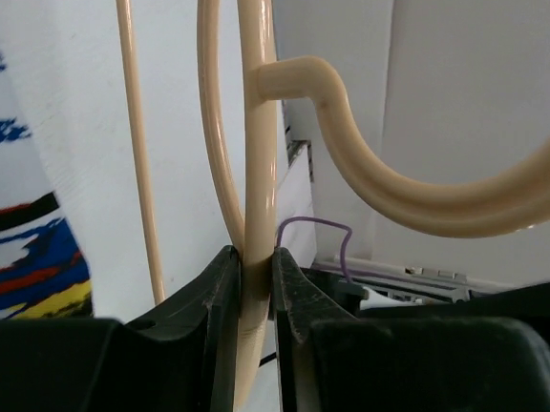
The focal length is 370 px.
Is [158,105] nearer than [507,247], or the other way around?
[158,105]

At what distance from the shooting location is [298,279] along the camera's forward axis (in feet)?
0.339

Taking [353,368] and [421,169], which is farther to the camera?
[421,169]

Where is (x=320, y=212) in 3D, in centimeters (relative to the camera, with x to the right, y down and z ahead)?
(9.3, 1.3, 77.1)

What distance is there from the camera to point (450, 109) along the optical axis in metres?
0.596

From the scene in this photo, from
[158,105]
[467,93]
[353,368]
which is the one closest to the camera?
[353,368]

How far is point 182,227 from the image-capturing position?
348mm

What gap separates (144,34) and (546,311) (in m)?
0.295

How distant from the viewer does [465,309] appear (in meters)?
0.172

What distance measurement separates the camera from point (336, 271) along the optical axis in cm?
82.5

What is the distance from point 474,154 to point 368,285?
33.1cm

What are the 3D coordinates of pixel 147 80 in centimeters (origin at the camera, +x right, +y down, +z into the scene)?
(-9.6, -9.4, 28.0)

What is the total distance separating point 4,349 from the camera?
3.2 centimetres

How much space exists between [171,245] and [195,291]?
0.252 metres

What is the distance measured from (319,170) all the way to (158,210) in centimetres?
44.6

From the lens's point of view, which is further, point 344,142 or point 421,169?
point 421,169

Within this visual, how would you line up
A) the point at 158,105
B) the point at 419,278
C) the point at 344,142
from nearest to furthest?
1. the point at 344,142
2. the point at 158,105
3. the point at 419,278

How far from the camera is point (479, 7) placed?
51.3cm

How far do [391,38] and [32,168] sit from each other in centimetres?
54.1

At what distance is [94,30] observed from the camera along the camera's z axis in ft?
0.756

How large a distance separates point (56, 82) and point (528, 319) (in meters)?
0.270

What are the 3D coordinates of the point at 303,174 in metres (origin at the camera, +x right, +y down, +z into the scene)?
(0.050, -0.057, 0.667)

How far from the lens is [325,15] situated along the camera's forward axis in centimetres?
53.4
